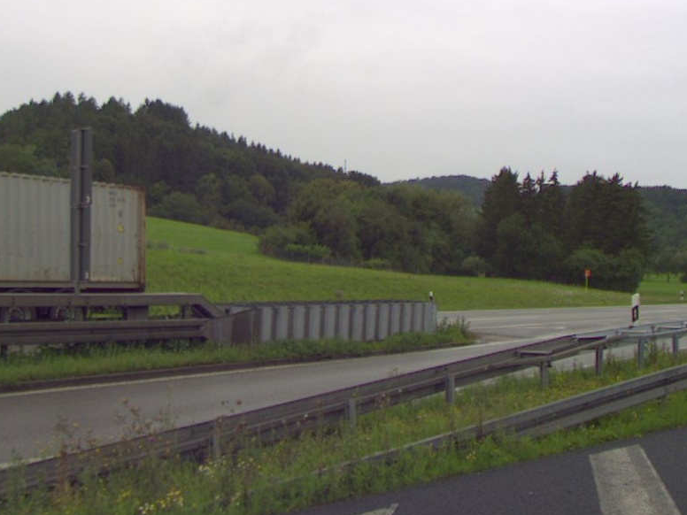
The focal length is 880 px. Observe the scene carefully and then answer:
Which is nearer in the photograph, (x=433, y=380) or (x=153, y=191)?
(x=433, y=380)

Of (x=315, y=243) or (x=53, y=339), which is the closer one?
(x=53, y=339)

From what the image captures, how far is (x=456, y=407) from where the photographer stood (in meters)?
9.91

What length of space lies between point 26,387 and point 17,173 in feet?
30.7

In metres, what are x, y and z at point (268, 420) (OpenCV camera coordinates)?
(-0.69, 1.42, 7.89)

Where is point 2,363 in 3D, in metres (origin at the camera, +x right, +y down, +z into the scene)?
(-4.78, 1.43, 11.78)

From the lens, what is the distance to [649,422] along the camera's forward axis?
1012 centimetres

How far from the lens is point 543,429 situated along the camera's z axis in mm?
9070

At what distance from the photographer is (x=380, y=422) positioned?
338 inches

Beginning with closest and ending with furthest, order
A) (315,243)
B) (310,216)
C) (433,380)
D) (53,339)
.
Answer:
(433,380), (53,339), (315,243), (310,216)

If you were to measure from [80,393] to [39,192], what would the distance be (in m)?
10.3

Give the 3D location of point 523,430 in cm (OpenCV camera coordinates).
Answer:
(173, 163, 885)

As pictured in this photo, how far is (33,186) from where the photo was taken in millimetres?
19947

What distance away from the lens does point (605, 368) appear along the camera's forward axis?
13658 millimetres

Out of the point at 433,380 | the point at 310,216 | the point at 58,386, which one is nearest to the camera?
the point at 433,380

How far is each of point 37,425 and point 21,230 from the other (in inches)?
479

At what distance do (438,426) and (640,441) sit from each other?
2028mm

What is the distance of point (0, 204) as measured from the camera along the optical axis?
63.0 ft

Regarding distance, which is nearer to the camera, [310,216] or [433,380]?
[433,380]

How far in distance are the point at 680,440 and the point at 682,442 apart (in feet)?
0.35

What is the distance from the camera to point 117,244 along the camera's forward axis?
71.6 feet

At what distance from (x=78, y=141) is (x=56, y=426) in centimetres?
635

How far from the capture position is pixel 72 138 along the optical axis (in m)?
13.8
